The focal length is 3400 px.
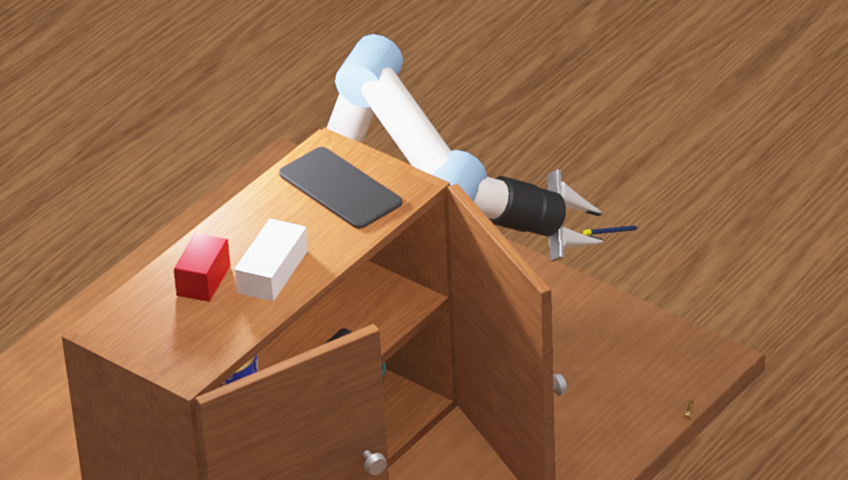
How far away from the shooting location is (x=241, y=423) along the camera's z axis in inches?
155.74

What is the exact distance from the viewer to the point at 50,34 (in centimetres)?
639.5

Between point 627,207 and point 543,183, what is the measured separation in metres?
0.163

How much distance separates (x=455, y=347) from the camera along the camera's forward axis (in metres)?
4.364

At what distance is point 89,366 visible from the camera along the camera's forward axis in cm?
400.3

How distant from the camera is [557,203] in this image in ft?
14.330

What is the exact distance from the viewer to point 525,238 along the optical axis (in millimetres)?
5863

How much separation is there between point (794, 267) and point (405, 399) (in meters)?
1.506

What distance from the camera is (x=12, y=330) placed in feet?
18.788

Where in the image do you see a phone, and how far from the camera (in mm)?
(340,187), 4194 mm

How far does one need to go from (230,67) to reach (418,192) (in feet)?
7.025

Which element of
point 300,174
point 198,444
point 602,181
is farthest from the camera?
point 602,181

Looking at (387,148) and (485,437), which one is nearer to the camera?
(485,437)

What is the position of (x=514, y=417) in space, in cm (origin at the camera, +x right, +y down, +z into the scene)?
(11.3, 22.2, 425.2)

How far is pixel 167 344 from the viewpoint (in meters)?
3.988

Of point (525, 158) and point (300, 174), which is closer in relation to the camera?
point (300, 174)

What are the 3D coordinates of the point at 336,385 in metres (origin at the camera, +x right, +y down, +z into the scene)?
(-0.103, 0.171, 4.006)

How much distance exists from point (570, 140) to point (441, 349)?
1746 millimetres
